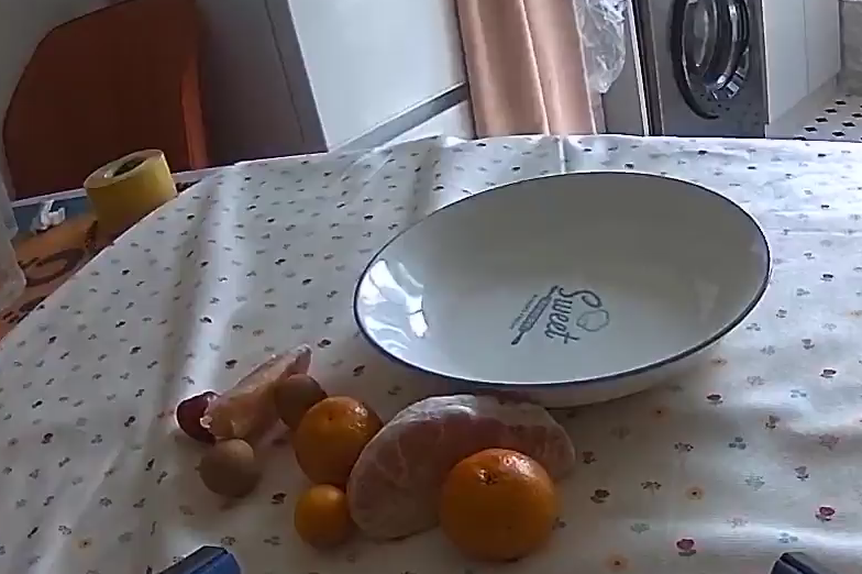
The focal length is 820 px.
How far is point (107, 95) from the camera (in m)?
1.188
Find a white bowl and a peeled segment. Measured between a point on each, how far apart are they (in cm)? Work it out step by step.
White bowl: pixel (564, 290), depth ≈ 43.2 cm
Peeled segment: pixel (394, 488), depth ≈ 30.7 cm
Offset across the image ≈ 11.3 cm
Depth offset = 43.2 − 30.7 = 12.5 cm
Straight-line distance = √(offset across the image² + depth offset²) = √(11.3² + 12.5²) = 16.9 cm
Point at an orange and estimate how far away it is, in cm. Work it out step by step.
Position in the image: (497, 498)
Edge pixels: (440, 505), (557, 505)
Span in pixels = 557 − 440 = 117 px
Real span ≈ 4.2 cm
Distance from the camera = focal length × real span ÷ span in pixels = 820 × 4.2 ÷ 117 = 29.4 cm
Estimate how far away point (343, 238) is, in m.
0.548
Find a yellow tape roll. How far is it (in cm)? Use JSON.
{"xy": [124, 190], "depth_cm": 64.4}
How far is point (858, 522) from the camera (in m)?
0.278
